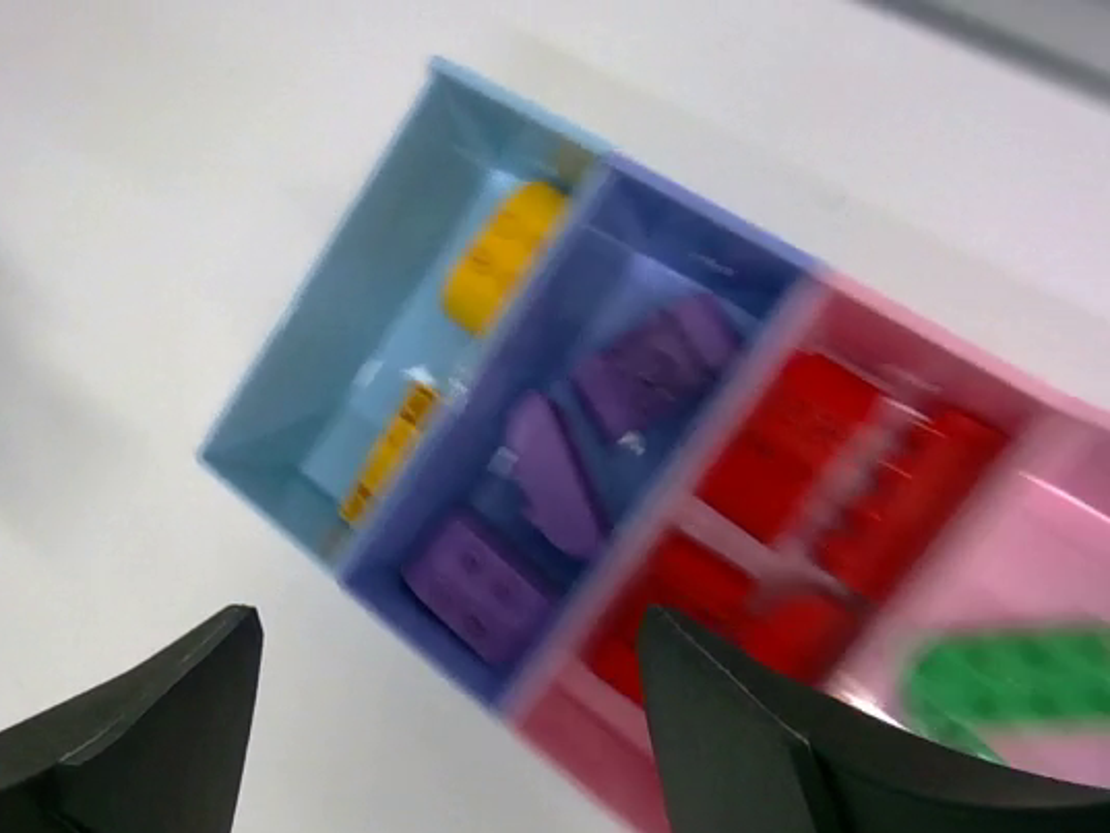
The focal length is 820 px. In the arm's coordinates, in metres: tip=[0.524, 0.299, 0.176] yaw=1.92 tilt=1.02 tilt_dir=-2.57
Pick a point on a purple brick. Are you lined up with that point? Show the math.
Purple brick: pixel (486, 600)
Going straight down, the gripper lands at: (575, 616)
Error right in the picture ≈ -0.038 m
Error up in the picture ≈ 0.005 m
Picture right, in the arm's axes = (cos(yaw), sin(yaw)) = (cos(1.92), sin(1.92)) = (-0.342, 0.940)
Picture up, in the arm's axes = (-sin(yaw), cos(yaw)) = (-0.940, -0.342)
Move = error right × picture right + error up × picture up = -0.038 × (-0.342, 0.940) + 0.005 × (-0.940, -0.342) = (0.008, -0.037) m
Goal = tip + move = (0.524, 0.299) + (0.008, -0.037) = (0.532, 0.262) m
Length of the move = √(0.008² + (-0.037)²) = 0.038 m
Lined up (within 0.02 m)? 0.038 ≥ 0.02, so no
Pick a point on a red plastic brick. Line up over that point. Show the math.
Red plastic brick: pixel (817, 402)
Going straight down, the gripper lands at: (575, 616)
Error right in the picture ≈ 0.077 m
Error up in the picture ≈ 0.069 m
Picture right, in the arm's axes = (cos(yaw), sin(yaw)) = (cos(1.92), sin(1.92)) = (-0.342, 0.940)
Picture up, in the arm's axes = (-sin(yaw), cos(yaw)) = (-0.940, -0.342)
Move = error right × picture right + error up × picture up = 0.077 × (-0.342, 0.940) + 0.069 × (-0.940, -0.342) = (-0.091, 0.049) m
Goal = tip + move = (0.524, 0.299) + (-0.091, 0.049) = (0.433, 0.348) m
Length of the move = √((-0.091)² + 0.049²) = 0.103 m
Lined up already (within 0.02 m)? 0.103 ≥ 0.02, so no
